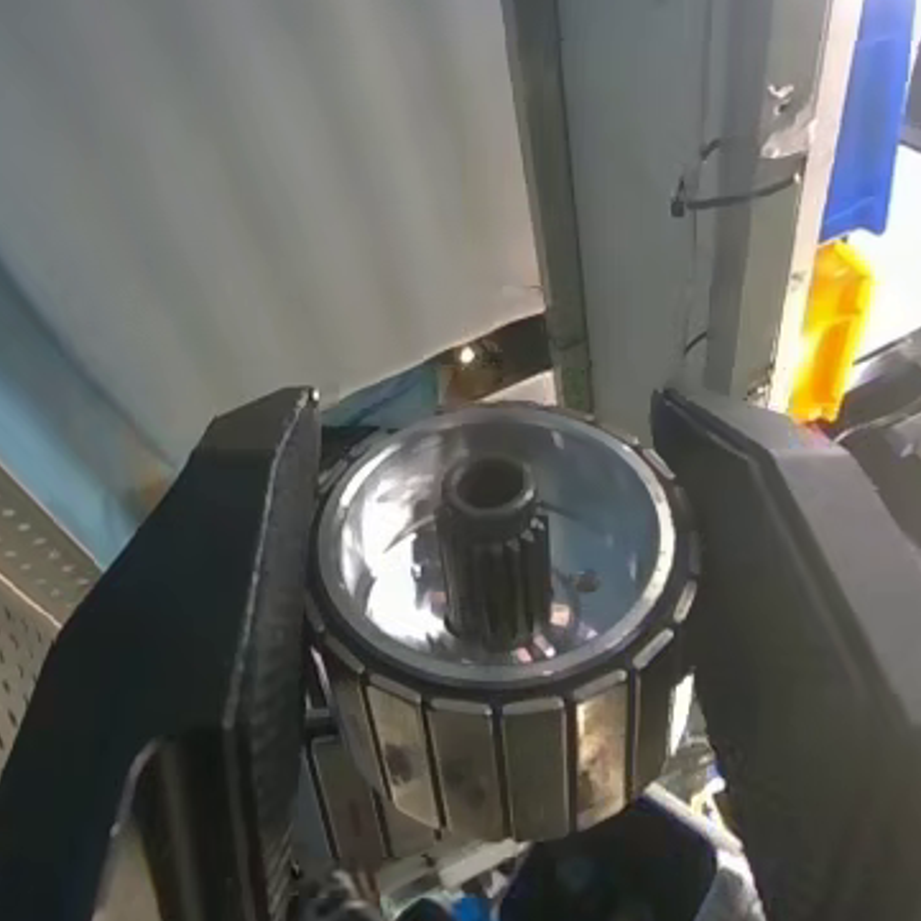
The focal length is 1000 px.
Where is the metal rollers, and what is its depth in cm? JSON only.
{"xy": [496, 618], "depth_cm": 8.0}
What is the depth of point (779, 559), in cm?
7.0
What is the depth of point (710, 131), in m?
0.513
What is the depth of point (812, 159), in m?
0.497
